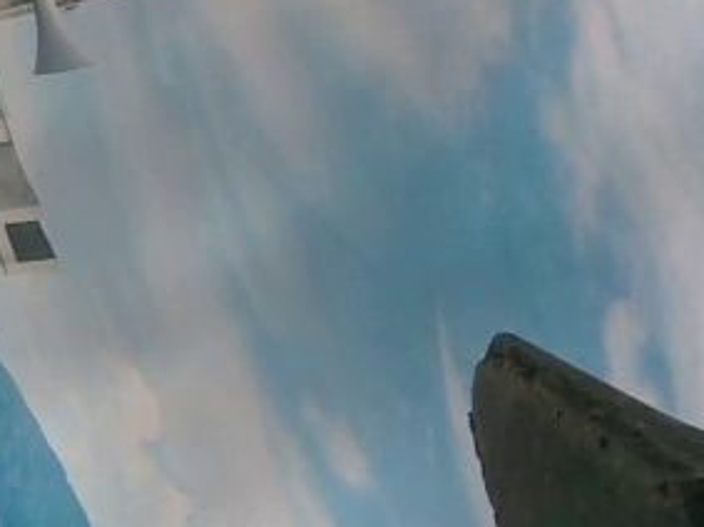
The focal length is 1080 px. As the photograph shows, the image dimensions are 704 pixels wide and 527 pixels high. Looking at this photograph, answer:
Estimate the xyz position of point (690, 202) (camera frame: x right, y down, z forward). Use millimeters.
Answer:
(51, -10, 178)

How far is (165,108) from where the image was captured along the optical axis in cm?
18.7

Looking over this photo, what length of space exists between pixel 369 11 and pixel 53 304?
9.2cm

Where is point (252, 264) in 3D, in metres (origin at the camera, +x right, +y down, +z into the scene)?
(-0.019, 0.000, 0.201)

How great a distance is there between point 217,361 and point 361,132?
60mm

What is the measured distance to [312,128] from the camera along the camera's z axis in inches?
7.22

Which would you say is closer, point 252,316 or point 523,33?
point 523,33

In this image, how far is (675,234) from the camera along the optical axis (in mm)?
181

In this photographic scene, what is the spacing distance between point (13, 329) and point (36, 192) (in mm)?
36

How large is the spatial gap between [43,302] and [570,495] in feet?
0.429

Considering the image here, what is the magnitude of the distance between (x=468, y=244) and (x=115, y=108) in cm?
6.6

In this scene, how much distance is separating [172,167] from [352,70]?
3.9cm

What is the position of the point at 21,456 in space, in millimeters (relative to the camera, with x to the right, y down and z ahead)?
(-76, 45, 242)

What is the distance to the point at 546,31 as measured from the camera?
0.550 feet

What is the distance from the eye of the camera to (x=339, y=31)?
173 millimetres

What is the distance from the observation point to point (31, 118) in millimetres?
193

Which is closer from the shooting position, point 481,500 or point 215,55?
point 215,55

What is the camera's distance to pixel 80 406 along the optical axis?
230 millimetres

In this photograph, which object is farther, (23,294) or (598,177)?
(23,294)

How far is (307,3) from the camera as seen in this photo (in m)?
0.172

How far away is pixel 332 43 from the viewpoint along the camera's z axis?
0.175 meters
